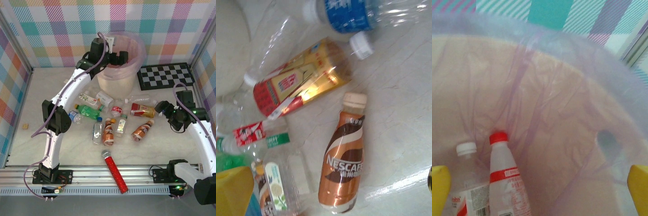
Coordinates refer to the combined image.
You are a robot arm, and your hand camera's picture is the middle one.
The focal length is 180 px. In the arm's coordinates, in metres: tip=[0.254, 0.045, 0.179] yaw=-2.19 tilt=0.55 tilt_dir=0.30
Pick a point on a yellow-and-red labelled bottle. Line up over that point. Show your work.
Yellow-and-red labelled bottle: at (301, 81)
Spot straight below the gripper: (393, 118)
Error right in the image ≈ -0.103 m
Error up in the image ≈ 0.052 m
Image right, in the arm's axes = (cos(yaw), sin(yaw)) = (cos(-2.19), sin(-2.19)) = (-0.580, -0.814)
Image up, in the arm's axes = (-sin(yaw), cos(yaw)) = (0.814, -0.580)
Move = error right × image right + error up × image up = -0.103 × (-0.580, -0.814) + 0.052 × (0.814, -0.580) = (0.102, 0.054) m
Target = tip + move = (0.254, 0.045) + (0.102, 0.054) = (0.356, 0.099) m
Distance to move = √(0.102² + 0.054²) = 0.115 m
Lined up to begin with (within 0.02 m)? 0.115 ≥ 0.02, so no
